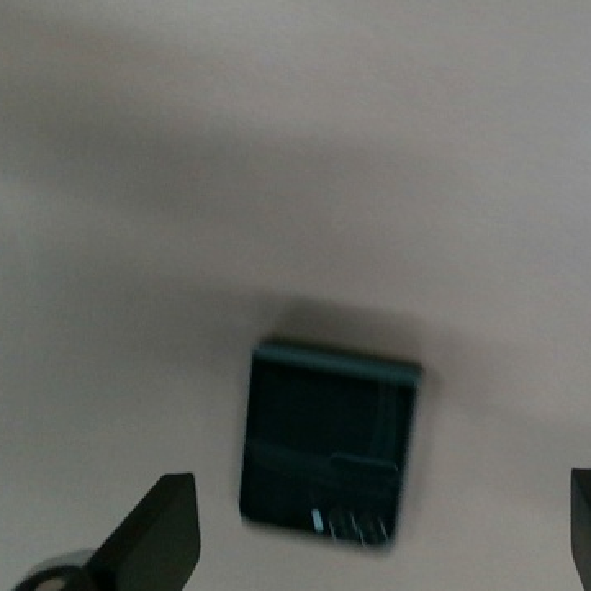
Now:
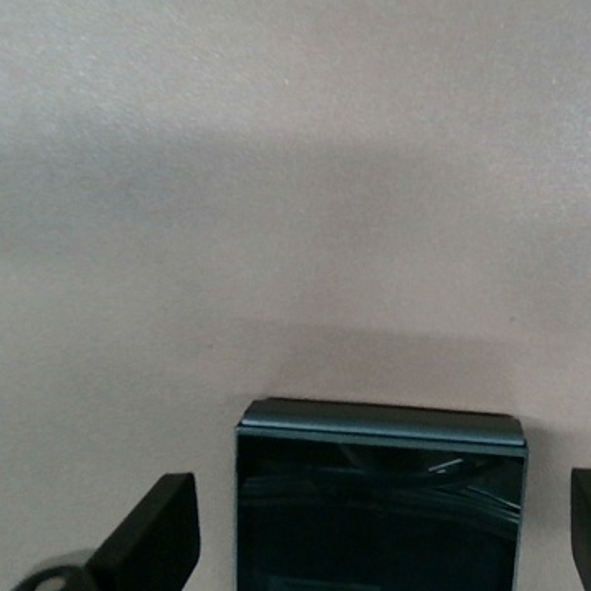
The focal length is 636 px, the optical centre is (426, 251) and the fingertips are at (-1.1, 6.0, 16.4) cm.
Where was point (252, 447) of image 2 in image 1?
[265, 367]
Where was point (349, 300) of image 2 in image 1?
[351, 272]
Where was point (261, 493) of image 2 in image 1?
[265, 396]
